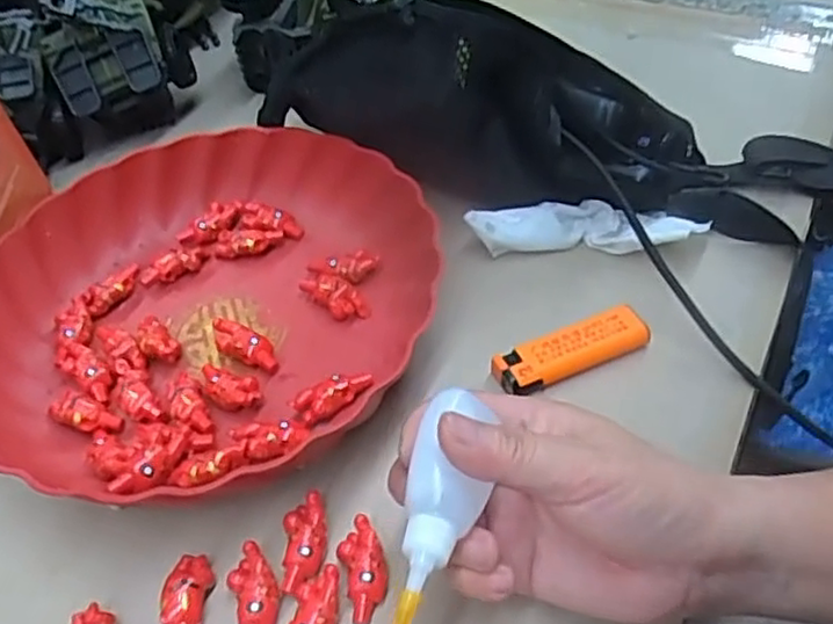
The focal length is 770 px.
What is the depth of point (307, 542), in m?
0.326
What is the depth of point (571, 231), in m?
0.428
